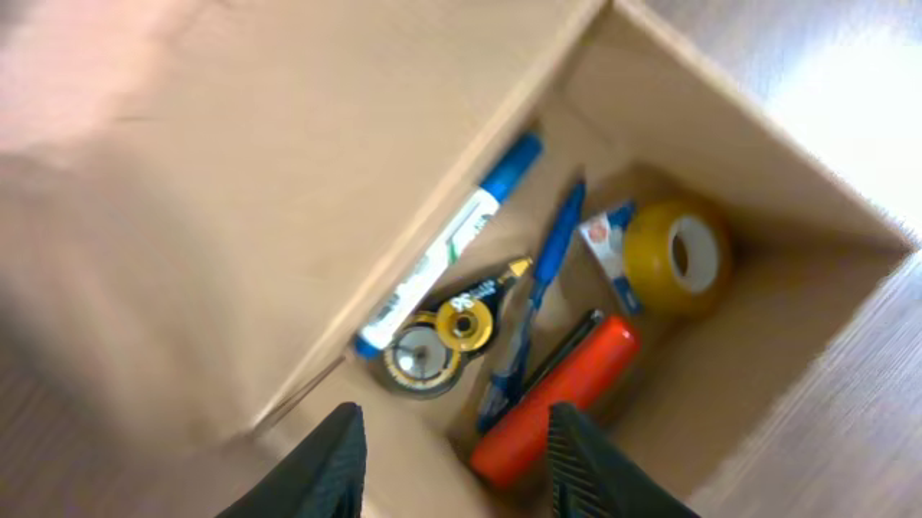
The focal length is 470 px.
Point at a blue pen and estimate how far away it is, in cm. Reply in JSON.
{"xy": [504, 389], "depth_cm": 25.1}
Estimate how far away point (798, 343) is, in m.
0.165
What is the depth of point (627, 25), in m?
0.154
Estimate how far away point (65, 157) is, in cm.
18.0
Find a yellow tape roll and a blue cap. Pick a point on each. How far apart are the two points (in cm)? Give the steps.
Yellow tape roll: at (677, 242), depth ≈ 22.7 cm
Blue cap: at (500, 182), depth ≈ 23.6 cm
Gap in the image plane ≈ 9.1 cm
Depth gap = 23.6 - 22.7 = 0.9 cm
Distance = √(gap in the image plane² + depth gap²) = √(9.1² + 0.9²) = 9.1 cm
